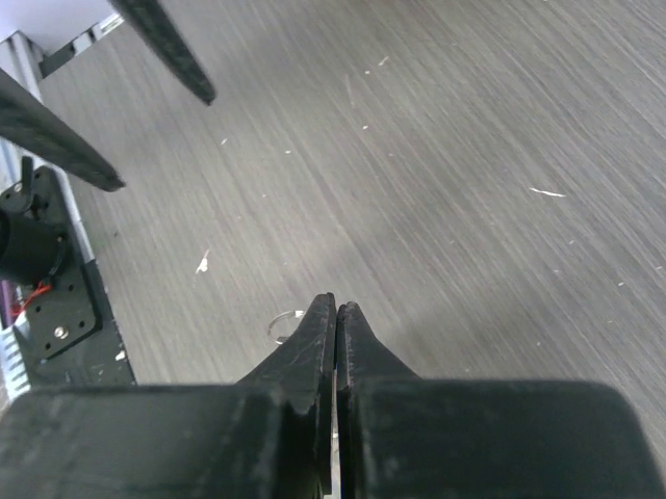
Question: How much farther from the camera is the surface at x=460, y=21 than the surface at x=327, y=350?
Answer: 29.8 cm

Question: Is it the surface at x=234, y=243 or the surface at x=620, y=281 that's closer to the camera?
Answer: the surface at x=620, y=281

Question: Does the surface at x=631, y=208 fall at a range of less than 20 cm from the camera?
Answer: no

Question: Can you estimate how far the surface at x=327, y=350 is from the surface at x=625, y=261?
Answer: 29.7 cm

